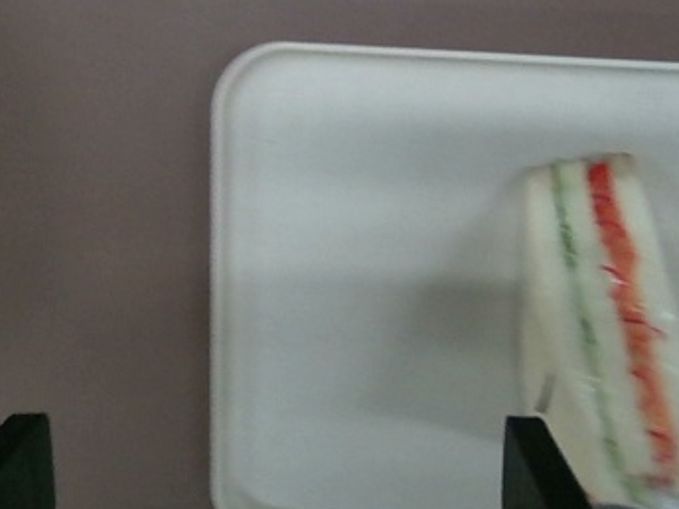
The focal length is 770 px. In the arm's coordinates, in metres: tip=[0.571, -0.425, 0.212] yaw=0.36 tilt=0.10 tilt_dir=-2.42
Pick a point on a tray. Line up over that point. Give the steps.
Tray: pixel (356, 289)
Going straight down, the gripper lands at: (354, 202)
Gap right in the picture ≈ 0.001 m
Gap up in the picture ≈ -0.044 m
Picture right, in the arm's axes = (cos(yaw), sin(yaw)) = (cos(0.36), sin(0.36)) = (0.936, 0.352)
Picture up, in the arm's axes = (-sin(yaw), cos(yaw)) = (-0.352, 0.936)
Move = gap right · picture right + gap up · picture up = 0.001 · (0.936, 0.352) + (-0.044) · (-0.352, 0.936) = (0.016, -0.041) m
Goal = tip + move = (0.571, -0.425) + (0.016, -0.041) = (0.587, -0.466) m
Distance to move = √(0.016² + (-0.041)²) = 0.044 m
Lined up to begin with (within 0.02 m)? 0.044 ≥ 0.02, so no
